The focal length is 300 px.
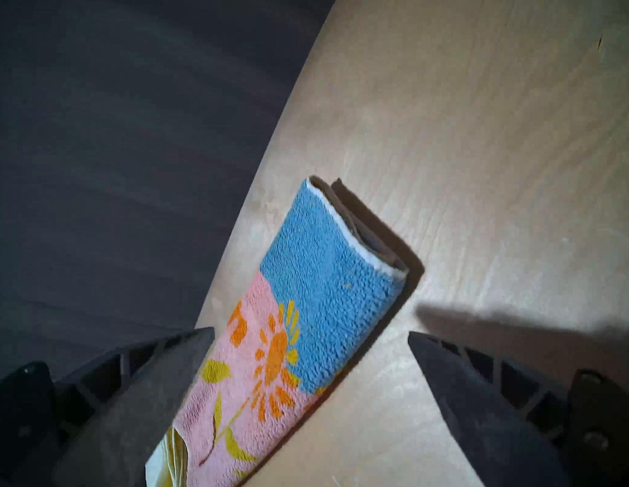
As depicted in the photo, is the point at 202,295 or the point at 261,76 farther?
the point at 202,295

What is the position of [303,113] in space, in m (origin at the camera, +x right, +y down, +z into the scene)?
(-0.015, -0.171, 0.385)

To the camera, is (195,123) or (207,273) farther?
(207,273)

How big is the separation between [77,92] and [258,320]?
86.9 centimetres

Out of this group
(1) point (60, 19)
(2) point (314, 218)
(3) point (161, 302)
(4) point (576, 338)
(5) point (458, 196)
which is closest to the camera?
(4) point (576, 338)

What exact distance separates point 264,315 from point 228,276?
0.211 m

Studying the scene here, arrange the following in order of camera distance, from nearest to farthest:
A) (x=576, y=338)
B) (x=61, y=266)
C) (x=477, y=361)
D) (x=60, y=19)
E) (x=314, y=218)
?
(x=477, y=361) < (x=576, y=338) < (x=314, y=218) < (x=60, y=19) < (x=61, y=266)

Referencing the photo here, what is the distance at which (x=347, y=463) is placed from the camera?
180 mm

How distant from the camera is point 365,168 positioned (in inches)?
9.73

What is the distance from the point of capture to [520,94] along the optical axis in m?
0.148

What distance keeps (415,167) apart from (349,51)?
8.29 inches

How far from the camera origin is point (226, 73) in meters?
0.822

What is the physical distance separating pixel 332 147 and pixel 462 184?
16.4 centimetres

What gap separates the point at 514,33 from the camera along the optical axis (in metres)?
0.156

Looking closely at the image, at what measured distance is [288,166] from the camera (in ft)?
1.246

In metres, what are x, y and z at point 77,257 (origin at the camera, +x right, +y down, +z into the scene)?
(-0.788, 0.044, 0.891)

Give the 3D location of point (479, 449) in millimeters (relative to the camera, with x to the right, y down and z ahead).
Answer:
(42, 52, 66)

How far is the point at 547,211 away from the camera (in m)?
0.126

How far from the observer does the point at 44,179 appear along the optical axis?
0.749 metres

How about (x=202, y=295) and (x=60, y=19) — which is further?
(x=202, y=295)

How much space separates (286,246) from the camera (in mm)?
269

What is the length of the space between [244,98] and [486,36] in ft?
2.725

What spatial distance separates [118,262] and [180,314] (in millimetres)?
321
